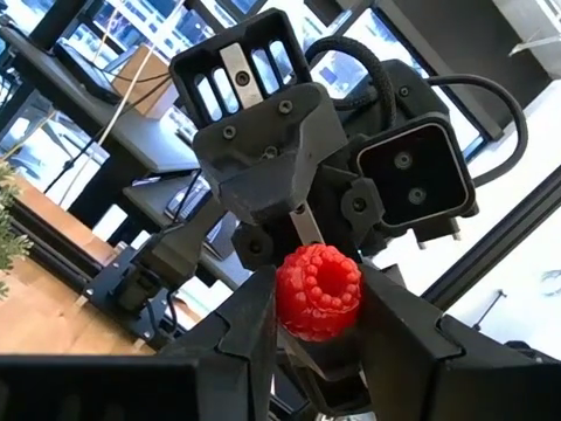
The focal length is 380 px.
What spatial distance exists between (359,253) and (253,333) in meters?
0.137

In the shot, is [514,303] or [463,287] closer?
[463,287]

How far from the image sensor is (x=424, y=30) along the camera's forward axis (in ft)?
9.493

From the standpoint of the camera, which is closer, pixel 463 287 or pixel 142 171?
pixel 463 287

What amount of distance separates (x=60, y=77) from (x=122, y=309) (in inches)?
21.80

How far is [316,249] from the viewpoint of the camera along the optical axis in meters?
0.099

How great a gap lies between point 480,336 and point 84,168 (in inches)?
35.72

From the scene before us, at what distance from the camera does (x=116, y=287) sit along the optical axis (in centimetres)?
58.8

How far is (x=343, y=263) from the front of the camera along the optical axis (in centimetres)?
9.5

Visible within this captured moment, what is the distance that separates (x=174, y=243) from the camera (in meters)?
0.566

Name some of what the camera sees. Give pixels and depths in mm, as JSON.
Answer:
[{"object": "red raspberry", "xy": [318, 291], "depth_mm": 93}]

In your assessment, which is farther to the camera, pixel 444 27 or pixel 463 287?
pixel 444 27

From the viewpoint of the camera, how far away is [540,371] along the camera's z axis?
3.6 cm

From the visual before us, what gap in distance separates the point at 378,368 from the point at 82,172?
893mm

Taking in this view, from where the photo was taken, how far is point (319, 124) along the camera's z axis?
0.162 m

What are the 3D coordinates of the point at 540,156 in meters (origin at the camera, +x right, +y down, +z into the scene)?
(2.121, -0.443, 3.104)

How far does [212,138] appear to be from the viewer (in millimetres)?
164

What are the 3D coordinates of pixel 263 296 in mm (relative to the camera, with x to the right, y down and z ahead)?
(-4, 18, 81)
